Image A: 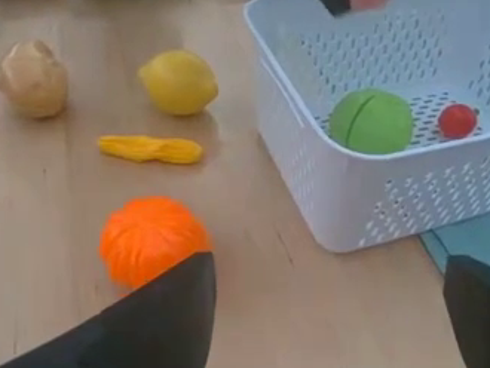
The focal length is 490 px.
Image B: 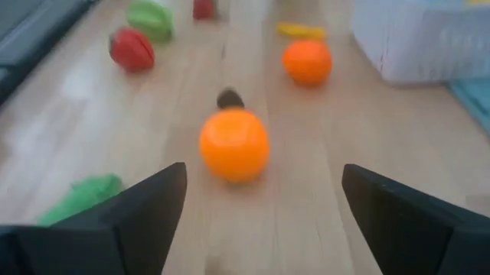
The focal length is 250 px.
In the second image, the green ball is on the left.
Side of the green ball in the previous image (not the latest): right.
